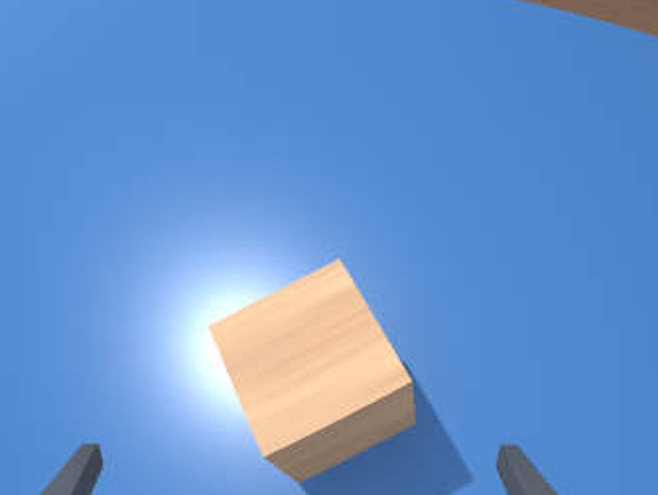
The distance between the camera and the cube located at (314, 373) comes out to 178 millimetres.
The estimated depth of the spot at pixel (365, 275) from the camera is 253 millimetres.
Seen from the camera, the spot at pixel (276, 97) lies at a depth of 325 millimetres.
